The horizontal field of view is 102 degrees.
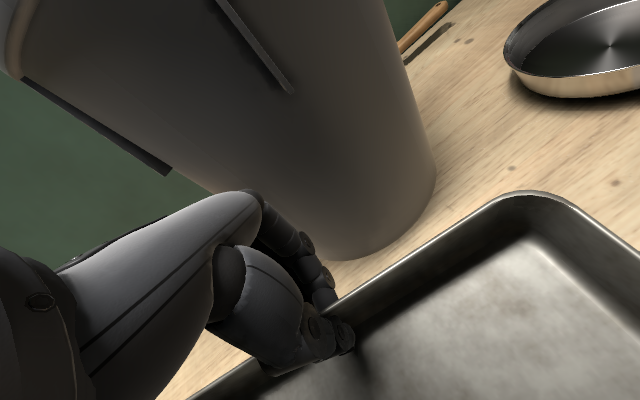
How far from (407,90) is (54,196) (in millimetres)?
528

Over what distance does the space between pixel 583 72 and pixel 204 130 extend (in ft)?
1.050

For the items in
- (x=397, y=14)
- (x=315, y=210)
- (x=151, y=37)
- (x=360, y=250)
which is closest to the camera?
(x=151, y=37)

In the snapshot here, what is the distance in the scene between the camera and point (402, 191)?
22.1cm

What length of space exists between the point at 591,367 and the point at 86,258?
196 mm

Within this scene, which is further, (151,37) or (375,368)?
(375,368)

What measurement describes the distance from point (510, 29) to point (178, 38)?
416 mm

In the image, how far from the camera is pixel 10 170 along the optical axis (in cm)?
36.7

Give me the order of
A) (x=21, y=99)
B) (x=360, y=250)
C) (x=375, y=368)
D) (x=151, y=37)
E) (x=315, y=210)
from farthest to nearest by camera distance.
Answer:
(x=21, y=99)
(x=360, y=250)
(x=315, y=210)
(x=375, y=368)
(x=151, y=37)

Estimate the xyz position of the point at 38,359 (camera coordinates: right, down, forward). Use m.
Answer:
(-0.042, 0.024, 0.039)

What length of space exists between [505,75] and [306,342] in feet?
1.167

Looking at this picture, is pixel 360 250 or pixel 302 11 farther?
pixel 360 250

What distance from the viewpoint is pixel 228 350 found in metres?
0.298

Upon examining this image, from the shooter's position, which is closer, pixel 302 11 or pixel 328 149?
pixel 302 11

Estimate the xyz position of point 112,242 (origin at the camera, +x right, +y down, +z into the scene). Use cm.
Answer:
(-5.8, 1.2, 7.3)

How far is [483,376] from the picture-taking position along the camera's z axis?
0.131m

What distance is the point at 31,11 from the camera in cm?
9.8

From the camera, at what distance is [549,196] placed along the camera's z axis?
10.8cm

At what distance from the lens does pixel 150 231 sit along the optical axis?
75 mm

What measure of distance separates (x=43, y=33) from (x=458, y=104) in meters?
0.353

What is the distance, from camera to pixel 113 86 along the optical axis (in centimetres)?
12.3

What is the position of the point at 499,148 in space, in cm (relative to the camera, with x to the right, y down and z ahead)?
(17.2, -4.9, 24.8)

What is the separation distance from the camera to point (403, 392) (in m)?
0.143
